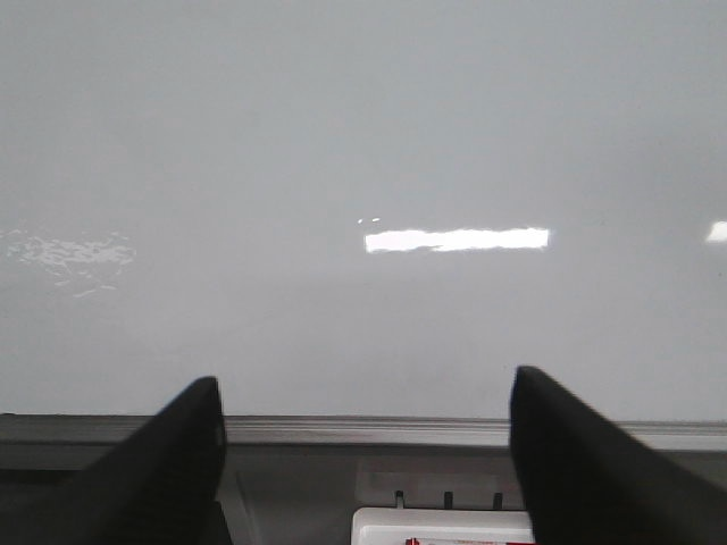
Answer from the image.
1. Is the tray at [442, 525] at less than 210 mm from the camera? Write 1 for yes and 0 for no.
0
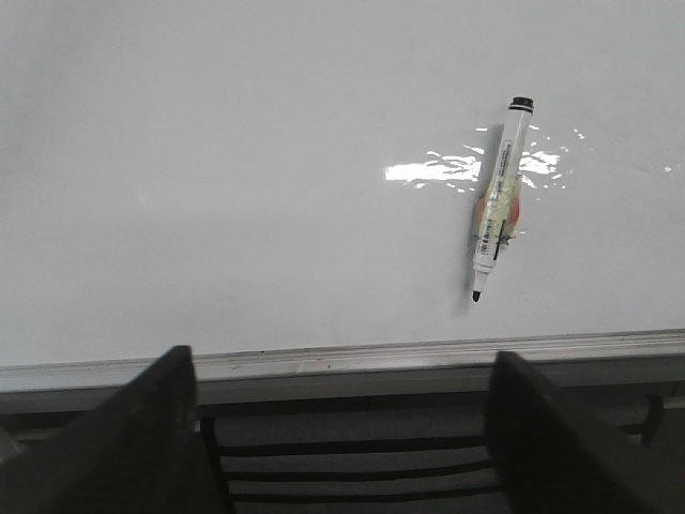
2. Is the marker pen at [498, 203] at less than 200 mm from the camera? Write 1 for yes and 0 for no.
0
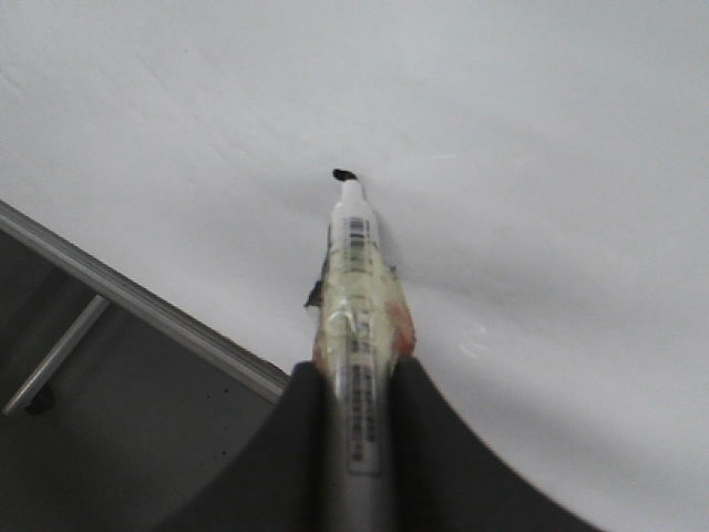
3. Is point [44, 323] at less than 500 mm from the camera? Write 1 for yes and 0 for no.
0
